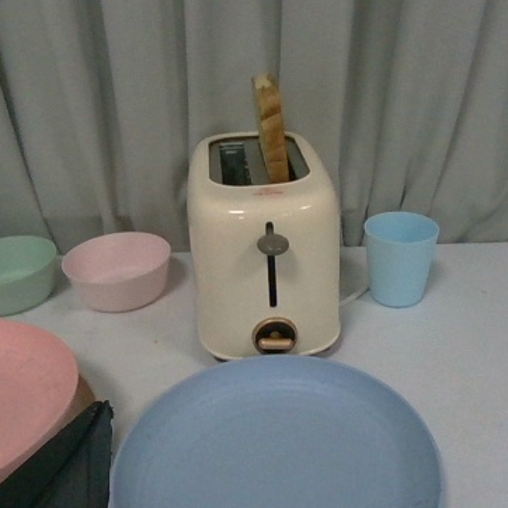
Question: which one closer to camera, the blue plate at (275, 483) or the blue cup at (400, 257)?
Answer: the blue plate

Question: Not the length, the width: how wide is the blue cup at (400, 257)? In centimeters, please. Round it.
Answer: I'd put it at 7 cm.

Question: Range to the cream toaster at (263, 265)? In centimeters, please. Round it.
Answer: The camera is 45 cm from the cream toaster at (263, 265).

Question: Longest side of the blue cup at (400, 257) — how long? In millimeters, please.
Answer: I'd say 109 mm.

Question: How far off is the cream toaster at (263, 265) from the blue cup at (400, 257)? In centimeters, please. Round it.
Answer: ~18 cm

